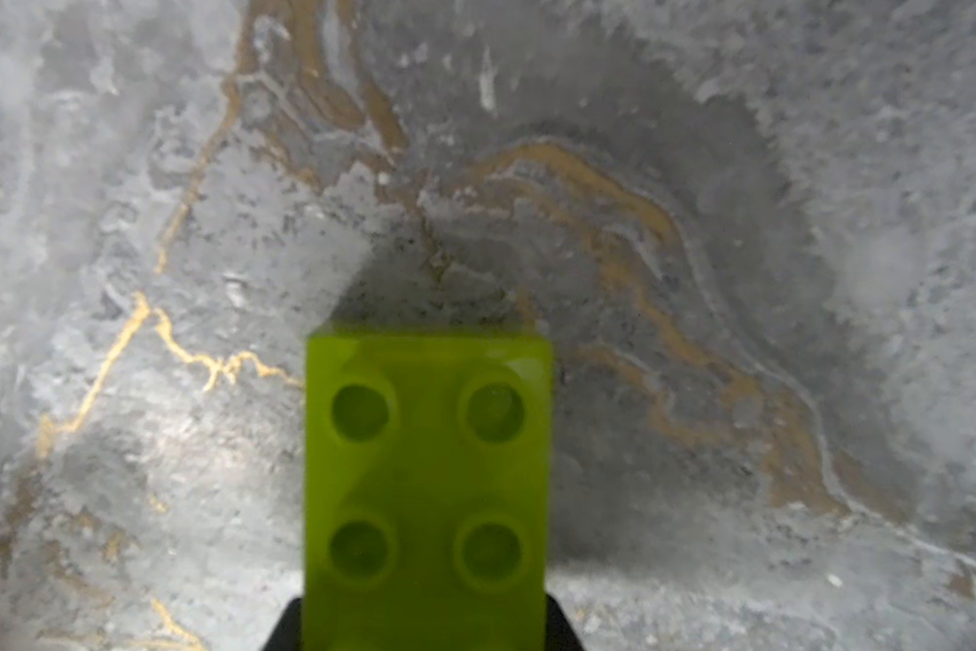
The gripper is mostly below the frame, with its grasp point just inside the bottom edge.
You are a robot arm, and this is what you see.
**Question:** Camera distance of the lime-green brick at x=425, y=474? (Unit: centimetres) Number only.
**Answer:** 7.5

**Question:** To center the lime-green brick at x=425, y=474 on the gripper's axis, what sideways and vertical motion is required? (Unit: centimetres) Number only. Count right and up as positive.
**Answer:** [+0.0, +3.6]

